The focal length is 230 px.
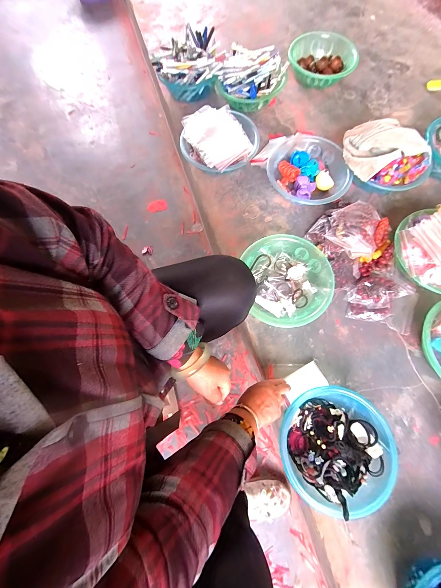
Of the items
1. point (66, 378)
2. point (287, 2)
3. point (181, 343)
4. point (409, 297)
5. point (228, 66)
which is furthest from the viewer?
point (287, 2)

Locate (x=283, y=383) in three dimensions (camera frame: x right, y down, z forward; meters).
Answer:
(0.141, 0.201, 0.526)

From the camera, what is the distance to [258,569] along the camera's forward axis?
30.1cm

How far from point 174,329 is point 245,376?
48.7cm

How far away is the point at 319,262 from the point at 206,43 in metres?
0.789

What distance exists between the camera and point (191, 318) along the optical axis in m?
0.348

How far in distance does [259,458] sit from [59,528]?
0.671 metres

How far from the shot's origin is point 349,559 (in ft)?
1.550

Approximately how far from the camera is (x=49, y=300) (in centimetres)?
20.2

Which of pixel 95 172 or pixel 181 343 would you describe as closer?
pixel 181 343

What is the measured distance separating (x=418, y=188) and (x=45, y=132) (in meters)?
1.597

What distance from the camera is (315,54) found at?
2.730ft

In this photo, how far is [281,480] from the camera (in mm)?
654

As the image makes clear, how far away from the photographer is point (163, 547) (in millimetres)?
227

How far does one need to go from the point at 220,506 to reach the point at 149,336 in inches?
9.25

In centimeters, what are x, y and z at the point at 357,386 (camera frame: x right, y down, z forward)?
(33.5, 22.6, 57.3)

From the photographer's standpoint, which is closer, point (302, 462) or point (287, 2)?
point (302, 462)

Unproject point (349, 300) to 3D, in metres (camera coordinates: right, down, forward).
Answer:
(0.330, 0.016, 0.598)

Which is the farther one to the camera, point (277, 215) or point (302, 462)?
point (277, 215)

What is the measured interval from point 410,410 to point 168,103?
122.6 cm

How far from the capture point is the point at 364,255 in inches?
22.54

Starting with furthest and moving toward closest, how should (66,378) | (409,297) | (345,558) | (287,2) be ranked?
(287,2) → (409,297) → (345,558) → (66,378)

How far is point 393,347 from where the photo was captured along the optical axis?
1.959 ft
